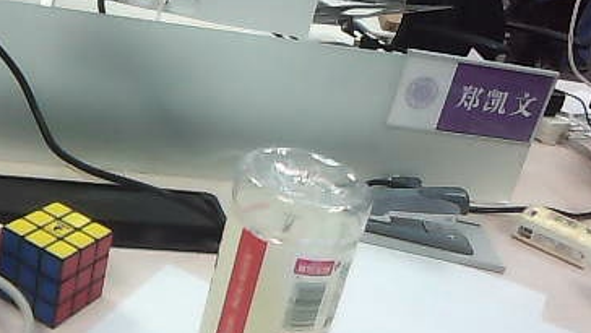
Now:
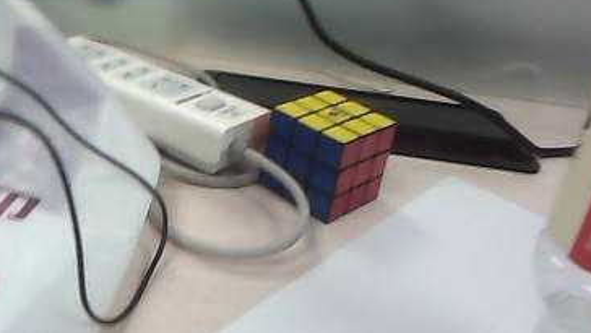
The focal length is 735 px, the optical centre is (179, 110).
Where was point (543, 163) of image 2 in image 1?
hidden
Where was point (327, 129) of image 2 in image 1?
[50, 244]
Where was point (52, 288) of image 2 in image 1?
out of view
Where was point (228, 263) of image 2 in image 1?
out of view
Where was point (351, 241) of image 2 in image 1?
out of view
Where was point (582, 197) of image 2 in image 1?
[213, 323]
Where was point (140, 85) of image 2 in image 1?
out of view
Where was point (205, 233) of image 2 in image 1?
out of view
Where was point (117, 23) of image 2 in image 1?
out of view
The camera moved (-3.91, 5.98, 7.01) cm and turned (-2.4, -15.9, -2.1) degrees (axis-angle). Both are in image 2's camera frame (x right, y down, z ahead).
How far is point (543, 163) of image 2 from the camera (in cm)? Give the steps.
In image 1: hidden, so can't triangulate
Depth by eye: about 57.0 cm
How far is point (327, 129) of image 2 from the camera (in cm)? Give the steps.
In image 1: (50, 244)
Lens distortion: small
Corrected for the turn = (50, 244) rotated by (2.4, 15.9, 2.1) degrees = (252, 210)
Disparity in y = 210 - 129 = 81 px
Pixels from centre = 210 - 110 = 100 px
Depth = (focal length * move down - pixels from centre * move ahead) / disparity = (735 * 5.98 - 100 * 7.01) / 81 = (4395.3 - 701) / 81 = 3694.3 / 81 = 45.6 cm
